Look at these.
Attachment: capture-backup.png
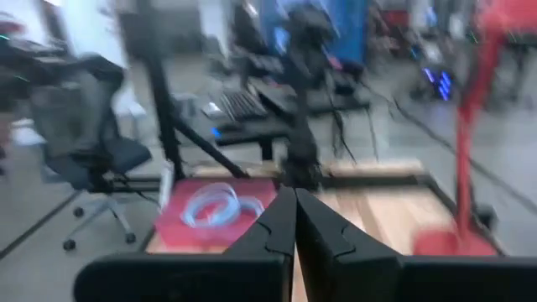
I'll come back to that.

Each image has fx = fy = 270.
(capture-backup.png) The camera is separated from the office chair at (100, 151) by 0.79 m.
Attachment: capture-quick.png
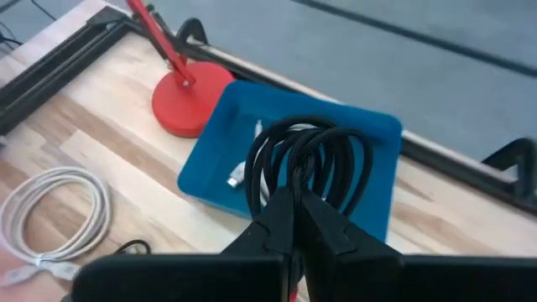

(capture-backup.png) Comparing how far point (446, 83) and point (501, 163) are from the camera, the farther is point (446, 83).
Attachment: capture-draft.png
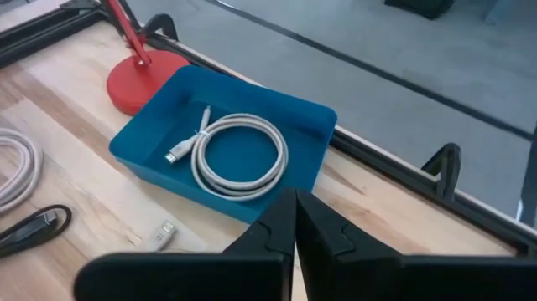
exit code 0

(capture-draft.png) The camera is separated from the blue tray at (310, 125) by 0.42 m.
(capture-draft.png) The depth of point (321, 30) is 2.21 m.
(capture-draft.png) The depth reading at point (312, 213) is 0.08 m.
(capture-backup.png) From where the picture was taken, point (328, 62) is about 0.44 m away.
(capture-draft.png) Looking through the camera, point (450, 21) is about 2.36 m away.
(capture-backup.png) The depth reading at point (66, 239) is 1.91 m.
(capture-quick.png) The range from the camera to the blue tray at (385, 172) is 0.36 m.
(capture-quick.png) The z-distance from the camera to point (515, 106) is 1.47 m.
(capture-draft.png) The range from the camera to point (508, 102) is 1.80 m.
